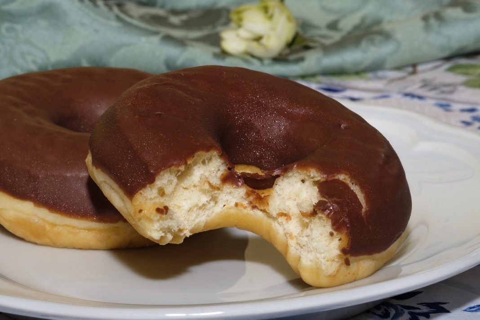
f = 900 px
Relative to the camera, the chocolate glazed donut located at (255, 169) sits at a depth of 275 mm.
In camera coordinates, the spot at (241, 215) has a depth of 261 mm.
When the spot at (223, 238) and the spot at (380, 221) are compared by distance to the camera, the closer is the spot at (380, 221).
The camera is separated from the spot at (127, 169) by 246 mm.
